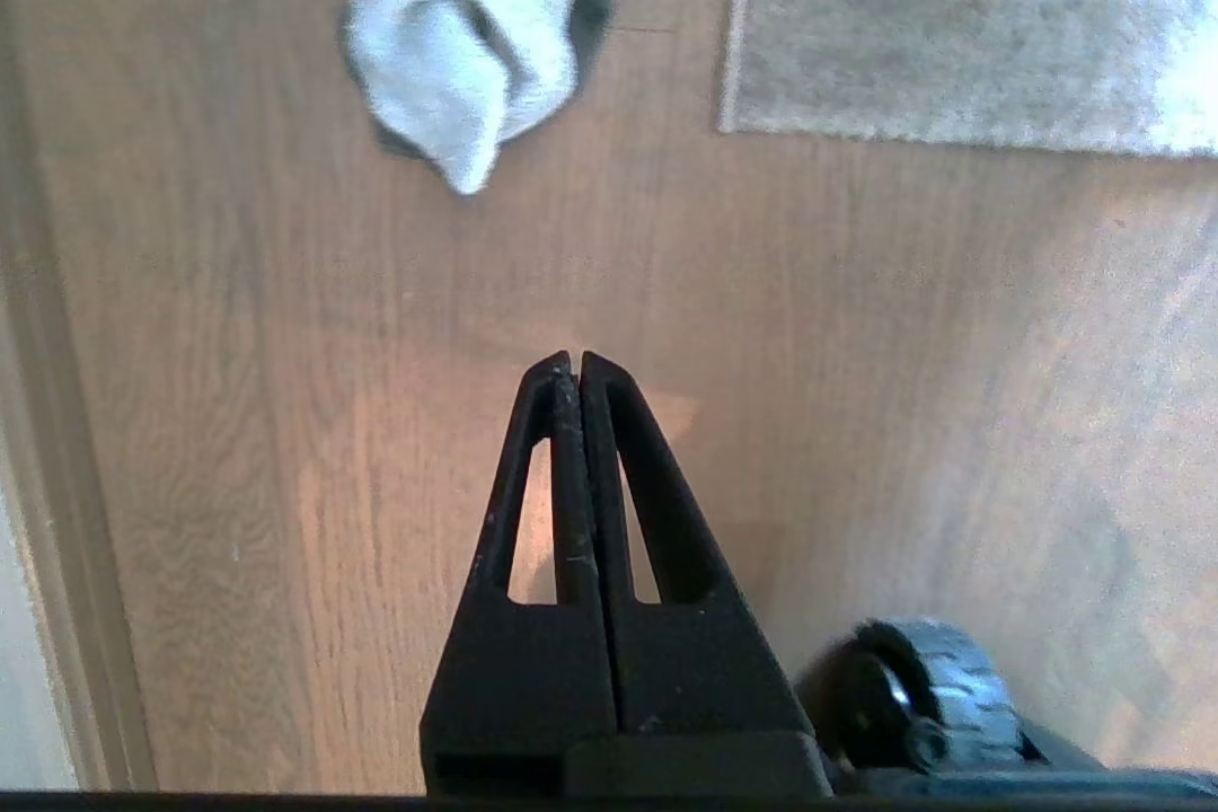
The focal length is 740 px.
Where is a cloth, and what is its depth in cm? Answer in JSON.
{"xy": [466, 78], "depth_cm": 36.3}
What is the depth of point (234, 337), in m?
0.47
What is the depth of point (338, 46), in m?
0.41
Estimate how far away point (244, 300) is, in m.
0.46
